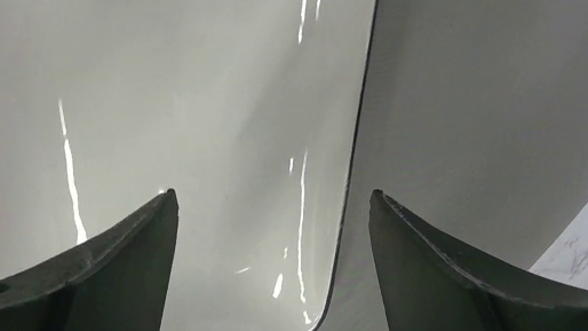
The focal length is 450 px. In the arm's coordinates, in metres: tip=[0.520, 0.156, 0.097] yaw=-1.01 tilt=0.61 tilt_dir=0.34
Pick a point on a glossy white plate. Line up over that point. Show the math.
Glossy white plate: at (164, 20)
Going straight down, the gripper lands at: (251, 146)
Offset right in the image ≈ -0.037 m
Offset up in the image ≈ 0.060 m
Image right, in the arm's axes = (cos(yaw), sin(yaw)) = (cos(-1.01), sin(-1.01)) = (0.532, -0.847)
Image up, in the arm's axes = (-sin(yaw), cos(yaw)) = (0.847, 0.532)
Move = offset right · image right + offset up · image up = -0.037 · (0.532, -0.847) + 0.060 · (0.847, 0.532) = (0.031, 0.063) m
New position = tip + move = (0.520, 0.156) + (0.031, 0.063) = (0.551, 0.219) m
Length of the move = √(0.031² + 0.063²) = 0.070 m
Already lined up (within 0.02 m)? 0.070 ≥ 0.02, so no
